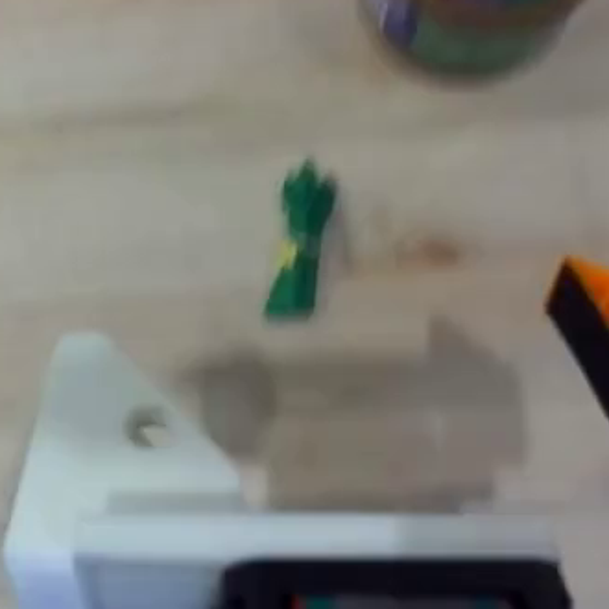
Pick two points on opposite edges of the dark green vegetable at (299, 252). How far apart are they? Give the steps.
Actual span ≈ 10.7 cm
Edges: (290, 319), (313, 162)
Apparent span = √((313 − 290)² + (319 − 162)²) = 159 px
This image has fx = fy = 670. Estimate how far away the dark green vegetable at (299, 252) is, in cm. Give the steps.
Depth = focal length × actual span ÷ apparent span = 670 × 10.7 ÷ 159 = 45.1 cm
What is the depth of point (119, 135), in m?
0.48
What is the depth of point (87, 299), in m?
0.45
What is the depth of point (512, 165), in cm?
44.0
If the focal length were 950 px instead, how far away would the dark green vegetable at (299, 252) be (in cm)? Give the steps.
Depth = focal length × actual span ÷ apparent span = 950 × 10.7 ÷ 159 = 63.9 cm
